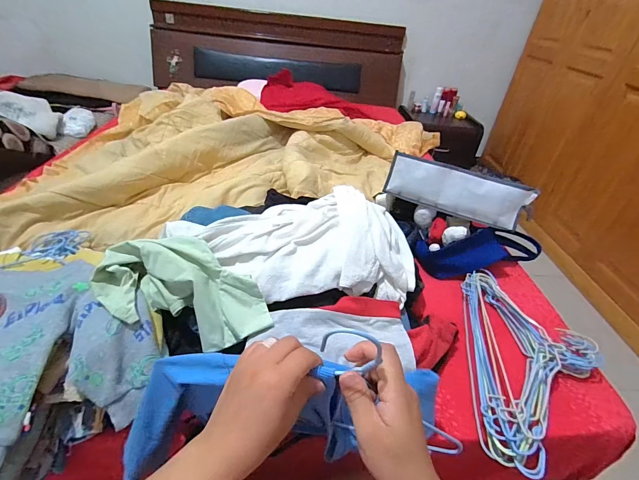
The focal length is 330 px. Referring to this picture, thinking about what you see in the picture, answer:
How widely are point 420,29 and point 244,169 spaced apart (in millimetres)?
1772

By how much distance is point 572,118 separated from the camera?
175.6 cm

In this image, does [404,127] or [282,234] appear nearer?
[282,234]

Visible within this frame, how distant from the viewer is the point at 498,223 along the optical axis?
853 millimetres

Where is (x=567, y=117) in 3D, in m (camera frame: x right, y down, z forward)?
(1.353, -0.667, 1.794)

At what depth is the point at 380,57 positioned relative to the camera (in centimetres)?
216.2

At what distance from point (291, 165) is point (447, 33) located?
1.762 meters

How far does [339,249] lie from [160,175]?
0.737 metres

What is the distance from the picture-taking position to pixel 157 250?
51.1cm

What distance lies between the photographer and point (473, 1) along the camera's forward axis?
204.1 centimetres

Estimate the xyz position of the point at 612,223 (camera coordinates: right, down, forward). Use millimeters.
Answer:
(1357, -78, 1518)

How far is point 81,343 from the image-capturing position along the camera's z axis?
44.8 centimetres

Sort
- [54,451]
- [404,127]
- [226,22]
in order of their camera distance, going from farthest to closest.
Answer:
[226,22]
[404,127]
[54,451]

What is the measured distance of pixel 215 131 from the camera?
119.7 centimetres

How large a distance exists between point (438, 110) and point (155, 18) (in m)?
1.972

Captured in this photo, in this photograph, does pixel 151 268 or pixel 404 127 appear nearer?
pixel 151 268

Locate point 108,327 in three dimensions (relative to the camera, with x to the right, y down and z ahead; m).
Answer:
(-0.297, 0.123, 0.462)

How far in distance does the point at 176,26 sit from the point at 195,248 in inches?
85.78

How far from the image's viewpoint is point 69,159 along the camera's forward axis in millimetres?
1181

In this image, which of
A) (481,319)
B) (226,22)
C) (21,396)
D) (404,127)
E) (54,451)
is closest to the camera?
(21,396)

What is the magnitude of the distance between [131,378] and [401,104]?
8.098 feet

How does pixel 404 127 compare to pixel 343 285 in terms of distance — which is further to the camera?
pixel 404 127

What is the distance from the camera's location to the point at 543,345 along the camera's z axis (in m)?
0.655
